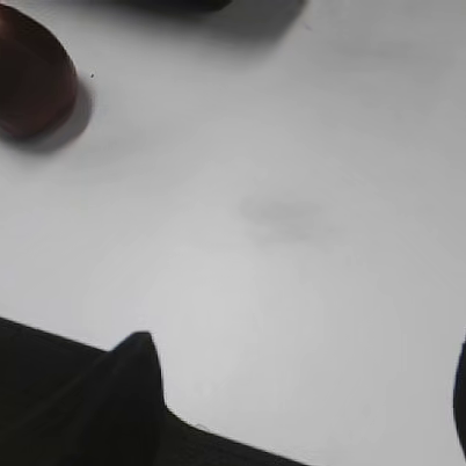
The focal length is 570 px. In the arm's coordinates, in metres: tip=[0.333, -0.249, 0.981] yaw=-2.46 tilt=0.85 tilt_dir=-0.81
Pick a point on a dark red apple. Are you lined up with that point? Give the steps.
Dark red apple: at (8, 70)
Going straight down, the gripper lands at: (340, 456)
Error right in the picture ≈ -0.189 m
Error up in the picture ≈ 0.219 m
Picture right, in the arm's axes = (cos(yaw), sin(yaw)) = (cos(-2.46), sin(-2.46)) = (-0.777, -0.630)
Picture up, in the arm's axes = (-sin(yaw), cos(yaw)) = (0.630, -0.777)
Move = error right * picture right + error up * picture up = -0.189 * (-0.777, -0.630) + 0.219 * (0.630, -0.777) = (0.285, -0.051) m
New position = tip + move = (0.333, -0.249) + (0.285, -0.051) = (0.618, -0.300) m
Length of the move = sqrt(0.285^2 + (-0.051)^2) = 0.290 m
Lined up (within 0.02 m)? 0.290 >= 0.02, so no
